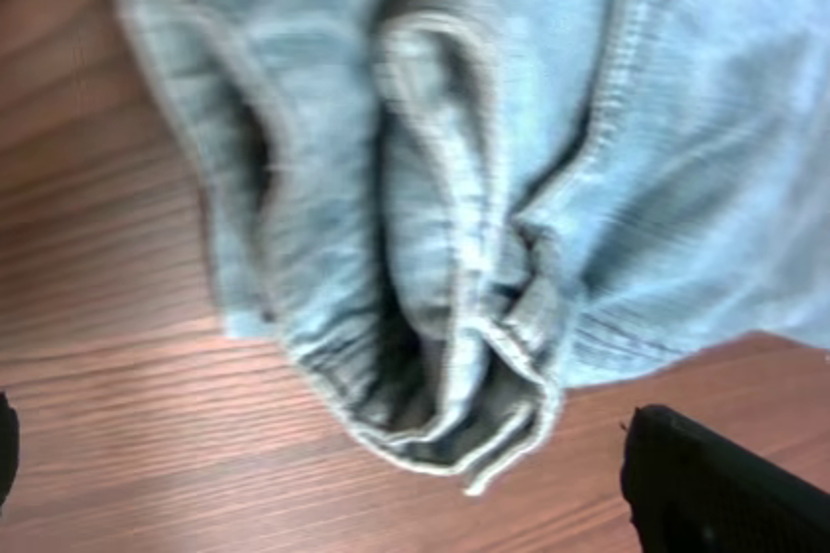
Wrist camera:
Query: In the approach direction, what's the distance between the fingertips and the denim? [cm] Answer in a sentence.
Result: The fingertips would come level with the denim after a forward move of 6.7 cm.
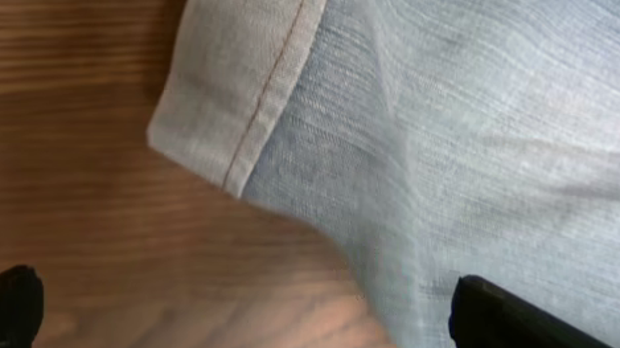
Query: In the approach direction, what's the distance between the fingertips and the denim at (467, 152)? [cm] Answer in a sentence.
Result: The fingertips would come level with the denim at (467, 152) after a forward move of 8.2 cm.
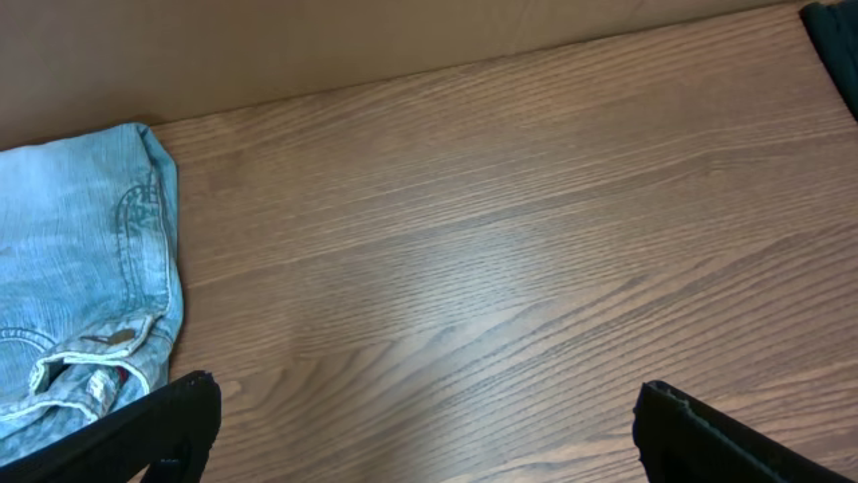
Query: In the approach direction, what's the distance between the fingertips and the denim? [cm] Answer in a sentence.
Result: The fingertips would come level with the denim after a forward move of 21.4 cm.
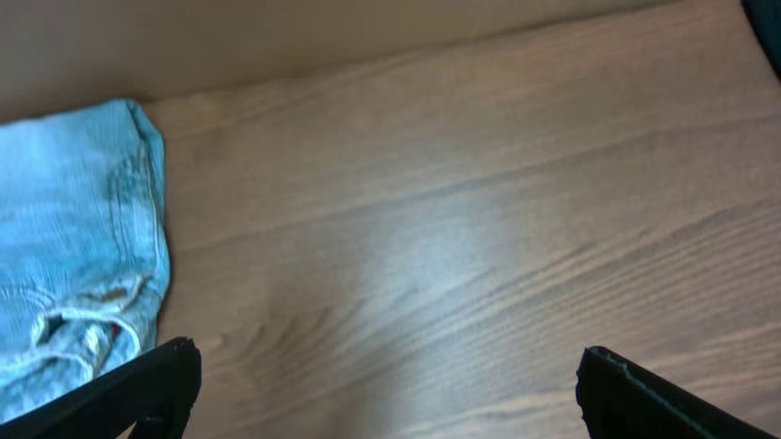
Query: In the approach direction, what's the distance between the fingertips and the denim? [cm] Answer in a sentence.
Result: The fingertips would come level with the denim after a forward move of 21.5 cm.
